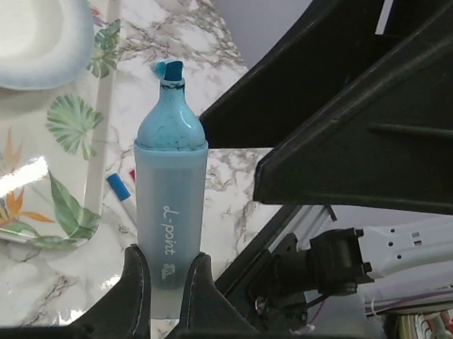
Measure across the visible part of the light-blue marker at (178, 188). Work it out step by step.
True span ≈ 2.3 cm
Endpoints: (136, 190), (205, 188)
Span in pixels = √((205 − 136)² + (190 − 188)²) = 69 px
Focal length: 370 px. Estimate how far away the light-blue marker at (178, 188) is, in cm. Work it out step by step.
Distance from the camera = focal length × true span / span in pixels = 370 × 2.3 / 69 = 12.3 cm
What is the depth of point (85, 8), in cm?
38.1
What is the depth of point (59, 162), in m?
0.359
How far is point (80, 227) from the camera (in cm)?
35.4
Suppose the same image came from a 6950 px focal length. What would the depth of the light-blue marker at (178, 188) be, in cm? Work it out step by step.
Distance from the camera = focal length × true span / span in pixels = 6950 × 2.3 / 69 = 231.7 cm
